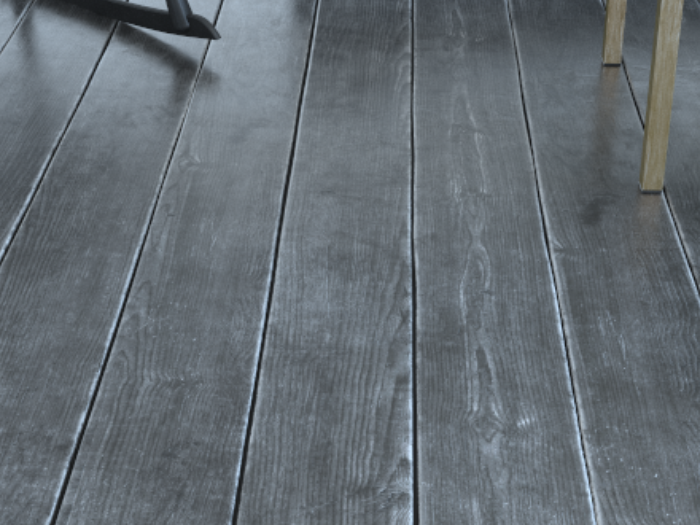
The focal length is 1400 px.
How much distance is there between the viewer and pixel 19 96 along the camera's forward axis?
219 cm

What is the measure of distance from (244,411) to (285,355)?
0.11 m

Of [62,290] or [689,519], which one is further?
[62,290]

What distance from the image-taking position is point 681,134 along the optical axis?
2.06 meters

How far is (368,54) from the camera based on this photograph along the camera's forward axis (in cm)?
232

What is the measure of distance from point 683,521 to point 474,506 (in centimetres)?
20

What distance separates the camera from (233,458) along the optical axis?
1454 mm

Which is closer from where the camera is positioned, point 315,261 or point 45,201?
point 315,261

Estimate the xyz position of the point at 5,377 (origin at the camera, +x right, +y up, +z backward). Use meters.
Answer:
(-0.38, -0.13, -1.57)

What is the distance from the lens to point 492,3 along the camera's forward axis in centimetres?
251

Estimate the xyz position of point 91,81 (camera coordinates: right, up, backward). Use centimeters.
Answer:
(-42, 29, -223)

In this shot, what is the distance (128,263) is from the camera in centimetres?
177

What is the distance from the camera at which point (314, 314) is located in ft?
5.50

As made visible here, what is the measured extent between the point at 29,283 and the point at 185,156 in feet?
1.20

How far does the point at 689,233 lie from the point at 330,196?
48 centimetres

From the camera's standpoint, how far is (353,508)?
139 cm

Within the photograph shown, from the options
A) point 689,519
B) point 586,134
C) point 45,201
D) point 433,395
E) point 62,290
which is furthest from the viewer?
point 586,134

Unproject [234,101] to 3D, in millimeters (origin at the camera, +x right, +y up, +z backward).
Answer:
(-180, 252, -2169)

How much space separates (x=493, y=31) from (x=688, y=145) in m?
0.50

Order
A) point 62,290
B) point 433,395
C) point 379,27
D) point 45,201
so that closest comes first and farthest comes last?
point 433,395 < point 62,290 < point 45,201 < point 379,27

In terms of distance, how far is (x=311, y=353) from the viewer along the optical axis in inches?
63.3

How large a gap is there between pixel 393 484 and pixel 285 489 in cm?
11

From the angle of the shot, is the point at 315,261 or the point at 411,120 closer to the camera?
the point at 315,261
